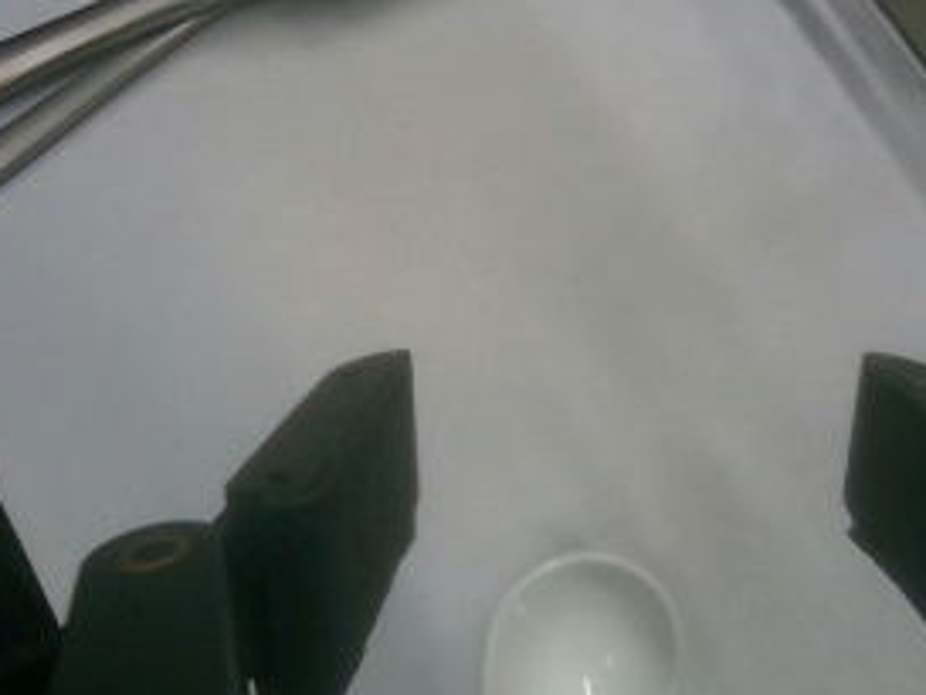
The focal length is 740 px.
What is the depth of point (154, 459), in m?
0.177
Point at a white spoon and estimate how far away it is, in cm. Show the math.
Position in the image: (585, 645)
Edge pixels: (486, 654), (680, 654)
Span in the image = 680 − 486 = 194 px
Physical span ≈ 4.6 cm
Distance from the camera = focal length × physical span / span in the image = 740 × 4.6 / 194 = 17.5 cm
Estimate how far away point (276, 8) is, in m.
0.202
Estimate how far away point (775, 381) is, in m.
0.191
